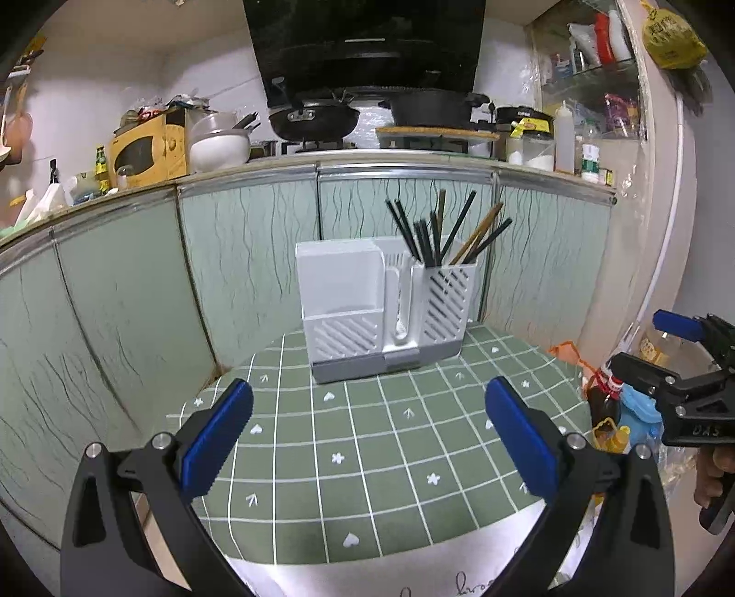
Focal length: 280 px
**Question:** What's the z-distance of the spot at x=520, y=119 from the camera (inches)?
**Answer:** 29.4

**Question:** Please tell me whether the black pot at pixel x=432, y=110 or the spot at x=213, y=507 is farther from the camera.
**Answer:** black pot at pixel x=432, y=110

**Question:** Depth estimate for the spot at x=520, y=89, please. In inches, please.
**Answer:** 34.6

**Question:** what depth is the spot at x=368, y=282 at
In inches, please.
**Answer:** 14.1

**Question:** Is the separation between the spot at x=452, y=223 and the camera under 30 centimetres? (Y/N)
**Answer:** N

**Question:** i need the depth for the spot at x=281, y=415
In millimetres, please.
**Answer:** 336

